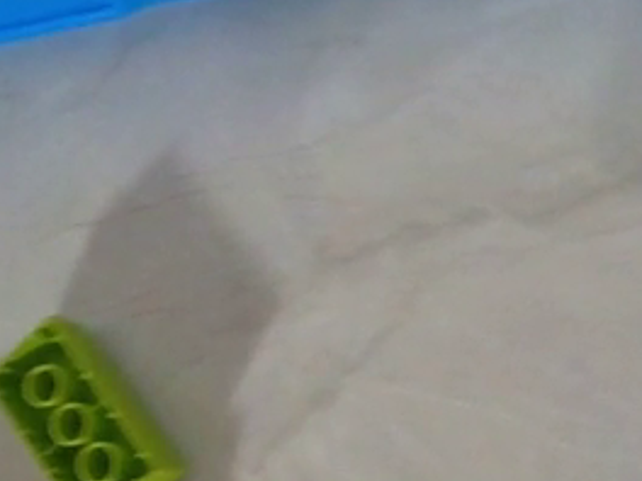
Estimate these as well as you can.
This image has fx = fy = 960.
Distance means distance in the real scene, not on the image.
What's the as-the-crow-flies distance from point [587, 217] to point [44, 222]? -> Just about 18.6 cm.
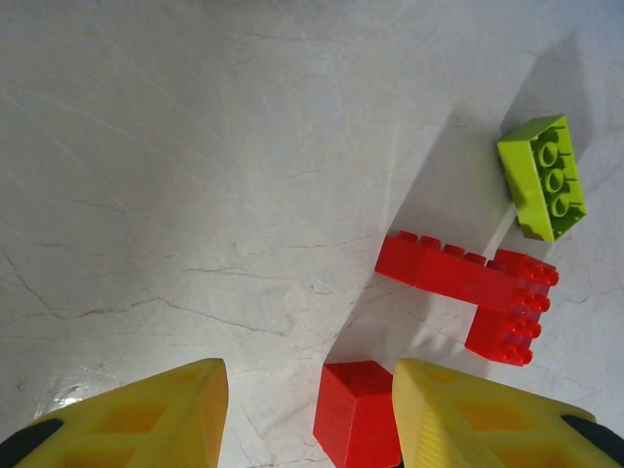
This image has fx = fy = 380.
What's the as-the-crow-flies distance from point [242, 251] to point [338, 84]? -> Just about 8.6 cm.
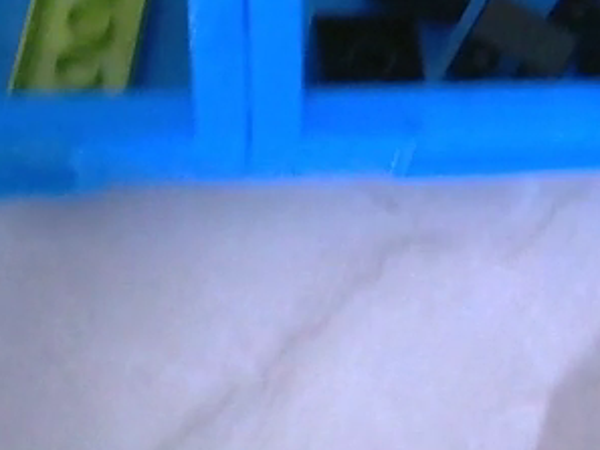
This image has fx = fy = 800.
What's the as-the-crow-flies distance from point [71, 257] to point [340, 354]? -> Just about 8.4 cm.
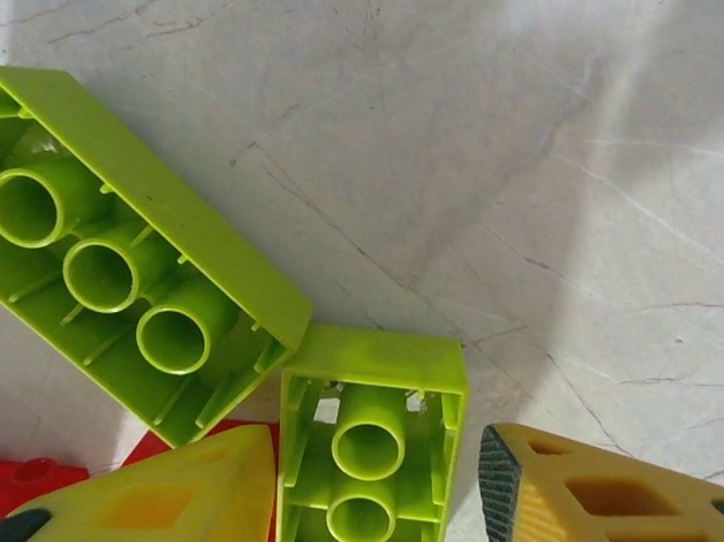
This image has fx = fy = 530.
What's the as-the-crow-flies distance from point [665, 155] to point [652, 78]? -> Just about 1.4 cm.
